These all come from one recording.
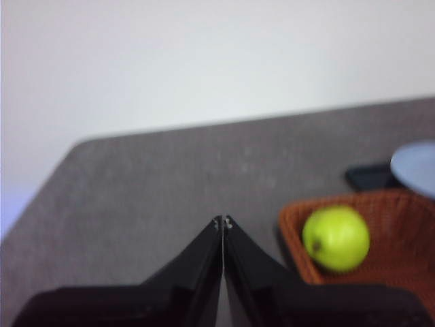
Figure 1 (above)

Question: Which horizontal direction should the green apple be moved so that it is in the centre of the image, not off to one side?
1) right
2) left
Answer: 2

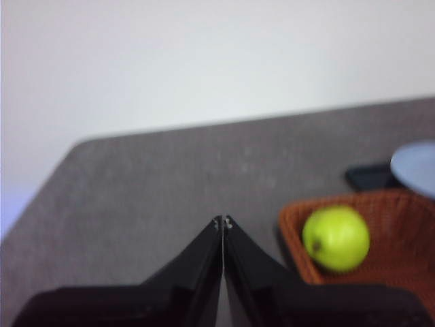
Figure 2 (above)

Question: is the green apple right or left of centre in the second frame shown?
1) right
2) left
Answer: 1

